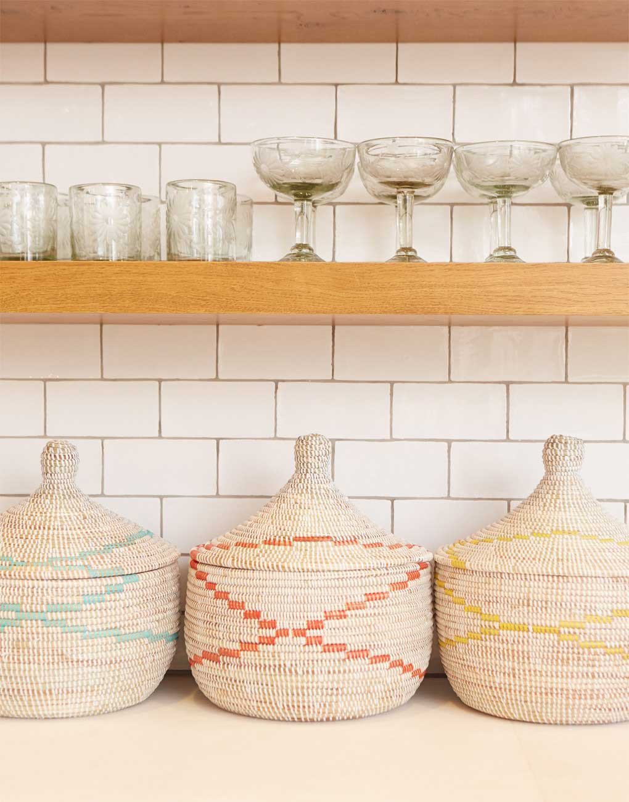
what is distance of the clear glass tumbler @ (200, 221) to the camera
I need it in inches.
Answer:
61.8
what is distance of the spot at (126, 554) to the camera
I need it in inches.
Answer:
62.0
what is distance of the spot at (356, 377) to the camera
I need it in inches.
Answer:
68.4
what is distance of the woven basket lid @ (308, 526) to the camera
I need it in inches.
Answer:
61.6
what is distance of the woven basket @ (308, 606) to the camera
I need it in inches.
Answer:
59.9
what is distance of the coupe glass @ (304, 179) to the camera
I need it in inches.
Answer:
61.8
